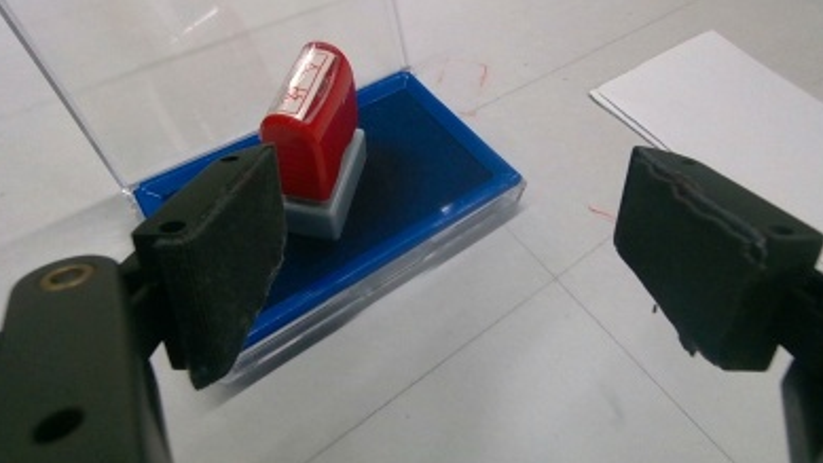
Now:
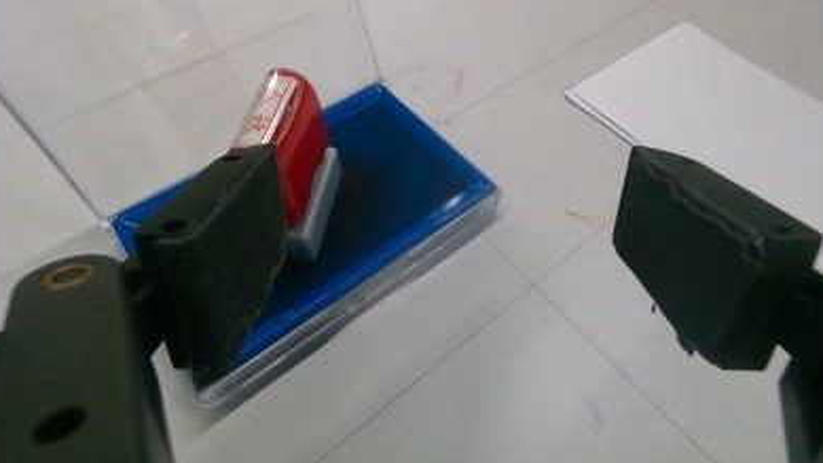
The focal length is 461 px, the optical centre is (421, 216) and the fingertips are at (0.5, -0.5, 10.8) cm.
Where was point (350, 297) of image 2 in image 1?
[369, 280]
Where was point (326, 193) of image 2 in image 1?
[352, 174]
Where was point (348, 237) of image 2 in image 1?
[370, 220]
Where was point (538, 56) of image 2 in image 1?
[563, 54]
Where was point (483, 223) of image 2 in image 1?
[506, 214]
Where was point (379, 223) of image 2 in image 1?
[403, 207]
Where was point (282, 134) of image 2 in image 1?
[319, 106]
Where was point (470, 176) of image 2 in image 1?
[496, 167]
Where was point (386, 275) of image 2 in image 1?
[407, 261]
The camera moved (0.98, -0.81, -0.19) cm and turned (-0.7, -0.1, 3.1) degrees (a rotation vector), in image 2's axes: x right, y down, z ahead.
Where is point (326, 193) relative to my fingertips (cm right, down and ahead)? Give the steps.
Same point in image 1: (352, 174)
Lens distortion: small
With the camera's turn undone = (352, 174) rotated by (0.7, 0.1, -3.1) degrees = (350, 172)
Disparity in x = 350 − 326 = 24 px
Pixels from centre = 350 − 421 = -71 px
Depth = (focal length × move right − pixels from centre × move ahead) ÷ disparity = (461 × 0.98 − (-71) × (-0.19)) ÷ 24 = (451.78 − 13.49) ÷ 24 = 438.29 ÷ 24 = 18.3 cm
Right of the camera = (x − centre x) × depth ÷ focal length = (326 − 421) × 18.3 ÷ 461 = -3.8 cm
Down from the camera = (y − centre y) × depth ÷ focal length = (193 − 216) × 18.3 ÷ 461 = -0.9 cm
Offset = (right, down, depth) − fingertips = (-3.8, -0.9, 18.3) − (0.5, -0.5, 10.8) = (-4.3, -0.4, 7.5) cm
Between the fingers? no
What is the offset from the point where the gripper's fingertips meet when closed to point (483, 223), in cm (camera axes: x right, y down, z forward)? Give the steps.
Same point in image 1: (506, 214)
Lens distortion: small
With the camera's turn undone = (506, 214) rotated by (0.7, 0.1, -3.1) degrees = (506, 204)
Disparity in x = 506 − 483 = 23 px
Pixels from centre = 506 − 421 = 85 px
Depth = (focal length × move right − pixels from centre × move ahead) ÷ disparity = (461 × 0.98 − 85 × (-0.19)) ÷ 23 = (451.78 − (-16.15)) ÷ 23 = 467.93 ÷ 23 = 20.3 cm
Right of the camera = (x − centre x) × depth ÷ focal length = (483 − 421) × 20.3 ÷ 461 = 2.7 cm
Down from the camera = (y − centre y) × depth ÷ focal length = (223 − 216) × 20.3 ÷ 461 = 0.3 cm
Offset = (right, down, depth) − fingertips = (2.7, 0.3, 20.3) − (0.5, -0.5, 10.8) = (2.2, 0.8, 9.5) cm
Between the fingers? no
